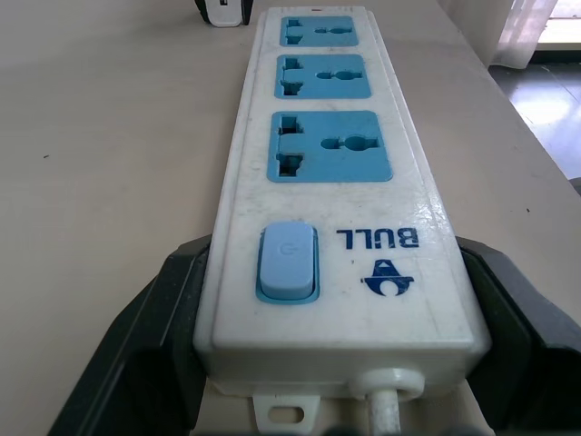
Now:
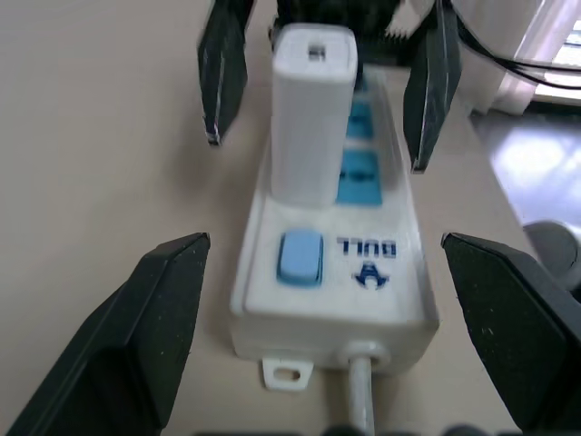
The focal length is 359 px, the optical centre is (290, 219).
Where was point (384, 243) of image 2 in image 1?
[400, 229]
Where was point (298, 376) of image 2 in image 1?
[301, 415]
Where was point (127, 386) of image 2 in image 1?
on the gripper
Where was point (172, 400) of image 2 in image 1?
on the gripper
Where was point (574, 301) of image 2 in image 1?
on the gripper
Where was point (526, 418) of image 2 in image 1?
on the gripper
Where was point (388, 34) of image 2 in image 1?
out of view
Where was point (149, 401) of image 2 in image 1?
on the gripper
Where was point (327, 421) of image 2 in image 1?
out of view
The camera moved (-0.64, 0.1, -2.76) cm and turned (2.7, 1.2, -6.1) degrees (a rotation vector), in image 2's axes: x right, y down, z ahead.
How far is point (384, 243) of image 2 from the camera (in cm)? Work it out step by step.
Same point in image 1: (400, 229)
Lens distortion: small
Without the rotation = (400, 229) rotated by (-2.7, -1.2, 6.1) degrees = (390, 257)
Shift in y = 257 − 243 = 14 px
Pixels from centre = 257 − 219 = 38 px
Depth = (focal length × move down − pixels from centre × move ahead) / shift = (359 × 0.1 − 38 × (-2.76)) / 14 = (35.9 − (-104.88)) / 14 = 140.78 / 14 = 10.1 cm
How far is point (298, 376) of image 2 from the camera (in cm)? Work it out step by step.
Same point in image 1: (301, 415)
Lens distortion: small
Without the rotation = (301, 415) rotated by (-2.7, -1.2, 6.1) degrees = (271, 437)
Shift in y = 437 − 376 = 61 px
Pixels from centre = 437 − 219 = 218 px
Depth = (focal length × move down − pixels from centre × move ahead) / shift = (359 × 0.1 − 218 × (-2.76)) / 61 = (35.9 − (-601.68)) / 61 = 637.58 / 61 = 10.5 cm
